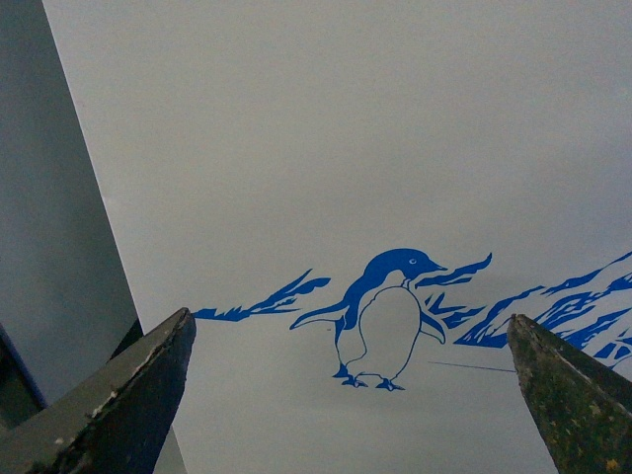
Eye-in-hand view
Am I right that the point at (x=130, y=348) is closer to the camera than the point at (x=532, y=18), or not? yes
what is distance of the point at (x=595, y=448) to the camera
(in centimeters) 7.3
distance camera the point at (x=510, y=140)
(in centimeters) 20.1
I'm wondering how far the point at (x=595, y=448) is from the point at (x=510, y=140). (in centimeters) 16.4
